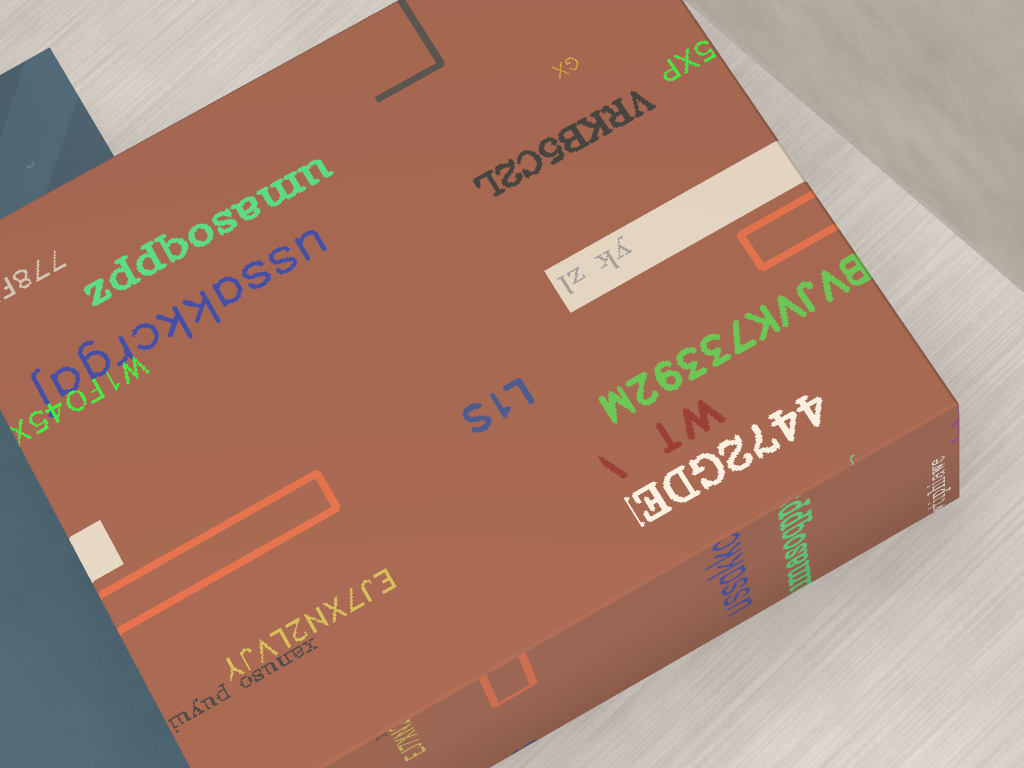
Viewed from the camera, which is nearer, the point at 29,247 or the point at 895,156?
the point at 29,247

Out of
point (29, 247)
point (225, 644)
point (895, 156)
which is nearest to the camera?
point (225, 644)

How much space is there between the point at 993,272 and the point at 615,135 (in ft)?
0.369

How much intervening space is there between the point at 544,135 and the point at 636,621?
124mm

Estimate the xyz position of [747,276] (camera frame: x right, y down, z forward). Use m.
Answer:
(0.057, -0.026, 0.773)

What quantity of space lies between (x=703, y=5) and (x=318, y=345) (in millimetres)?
519

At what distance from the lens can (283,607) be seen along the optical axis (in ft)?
2.478

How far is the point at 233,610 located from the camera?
757mm

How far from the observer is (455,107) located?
0.802m

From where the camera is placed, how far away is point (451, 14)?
81.2 cm

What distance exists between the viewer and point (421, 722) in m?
0.747

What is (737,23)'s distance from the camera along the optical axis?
1248 millimetres

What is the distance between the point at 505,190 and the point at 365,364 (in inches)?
2.22

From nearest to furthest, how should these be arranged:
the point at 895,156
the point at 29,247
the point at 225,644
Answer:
the point at 225,644
the point at 29,247
the point at 895,156

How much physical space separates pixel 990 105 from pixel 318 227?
37.9 cm

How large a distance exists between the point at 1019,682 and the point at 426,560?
6.01 inches

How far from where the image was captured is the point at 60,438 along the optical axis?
0.780 metres

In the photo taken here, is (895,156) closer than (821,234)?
No

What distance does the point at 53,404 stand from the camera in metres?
0.784

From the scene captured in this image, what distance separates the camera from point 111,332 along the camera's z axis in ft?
2.590

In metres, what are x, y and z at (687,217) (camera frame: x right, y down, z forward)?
(0.043, -0.041, 0.781)

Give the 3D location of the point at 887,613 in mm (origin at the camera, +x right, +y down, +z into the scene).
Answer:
(94, 57, 802)
